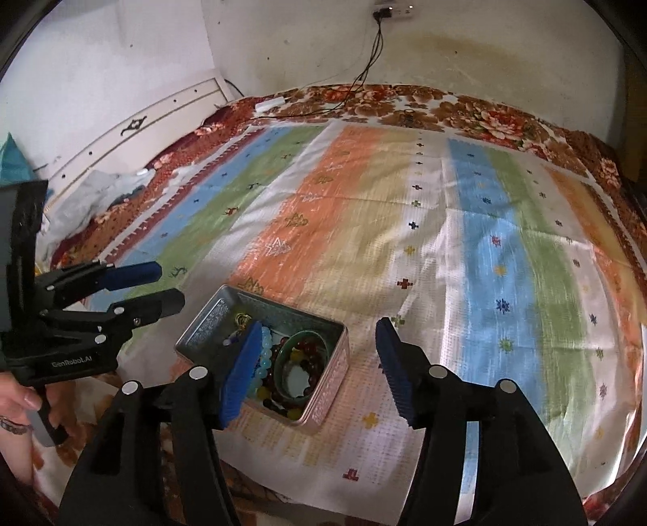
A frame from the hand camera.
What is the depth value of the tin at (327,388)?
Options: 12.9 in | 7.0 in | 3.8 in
7.0 in
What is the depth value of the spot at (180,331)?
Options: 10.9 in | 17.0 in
10.9 in
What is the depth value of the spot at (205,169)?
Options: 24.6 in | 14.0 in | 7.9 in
24.6 in
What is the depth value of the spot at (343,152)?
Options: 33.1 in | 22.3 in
22.3 in
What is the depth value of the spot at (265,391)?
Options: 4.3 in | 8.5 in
8.5 in
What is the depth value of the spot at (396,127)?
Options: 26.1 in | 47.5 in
26.1 in
